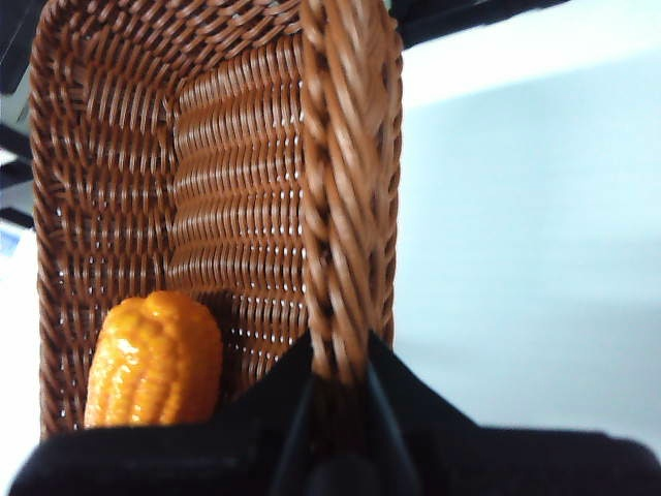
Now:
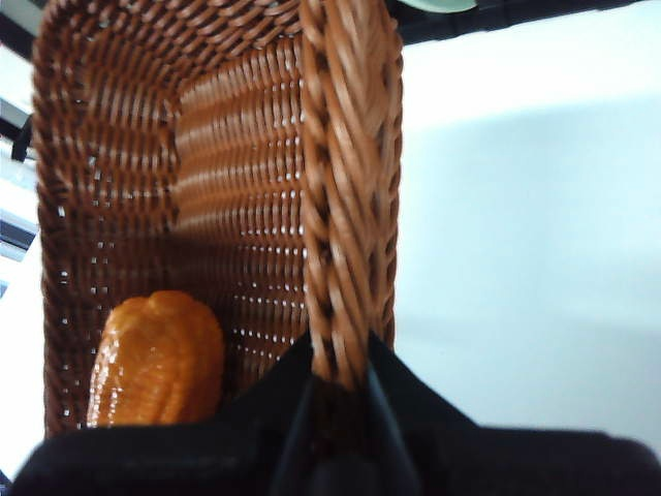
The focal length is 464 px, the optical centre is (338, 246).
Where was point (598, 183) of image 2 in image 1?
[498, 183]
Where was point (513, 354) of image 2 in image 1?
[436, 351]
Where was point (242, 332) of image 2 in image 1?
moved
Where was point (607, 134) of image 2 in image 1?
[504, 137]
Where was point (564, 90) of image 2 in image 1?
[466, 99]
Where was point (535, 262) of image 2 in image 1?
[450, 263]
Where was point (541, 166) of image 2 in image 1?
[450, 172]
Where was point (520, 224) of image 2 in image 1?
[435, 228]
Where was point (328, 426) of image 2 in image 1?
on the gripper
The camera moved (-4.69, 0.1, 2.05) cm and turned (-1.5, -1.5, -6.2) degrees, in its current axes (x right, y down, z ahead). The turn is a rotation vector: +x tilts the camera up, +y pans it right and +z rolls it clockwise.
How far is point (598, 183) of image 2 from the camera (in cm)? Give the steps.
In image 1: (498, 183)
Lens distortion: small
Without the rotation = (498, 183) rotated by (1.5, 1.5, 6.2) degrees = (519, 189)
Disparity in x = 519 - 598 = -79 px
Pixels from centre = 519 - 338 = 181 px
Depth = (focal length * move right - pixels from centre * move ahead) / disparity = (464 * (-4.69) - 181 * 2.05) / (-79) = (-2176.16 - 371.05) / (-79) = -2547.21 / (-79) = 32.2 cm
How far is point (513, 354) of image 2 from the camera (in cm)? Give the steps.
In image 1: (436, 351)
Lens distortion: small
Without the rotation = (436, 351) rotated by (1.5, 1.5, 6.2) degrees = (437, 349)
Disparity in x = 437 - 513 = -76 px
Pixels from centre = 437 - 338 = 99 px
Depth = (focal length * move right - pixels from centre * move ahead) / disparity = (464 * (-4.69) - 99 * 2.05) / (-76) = (-2176.16 - 202.95) / (-76) = -2379.11 / (-76) = 31.3 cm
